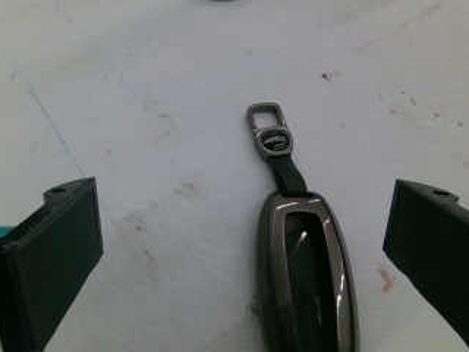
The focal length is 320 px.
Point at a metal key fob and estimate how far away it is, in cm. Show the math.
Position in the image: (305, 282)
Edge pixels: (259, 232), (338, 224)
Size in pixels = √((338 − 259)² + (232 − 224)²) = 79 px
Real size ≈ 3.7 cm
Depth = focal length × real size / size in pixels = 320 × 3.7 / 79 = 15.0 cm
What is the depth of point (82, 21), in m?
0.26
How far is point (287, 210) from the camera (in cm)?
15.2
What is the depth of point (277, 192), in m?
0.16
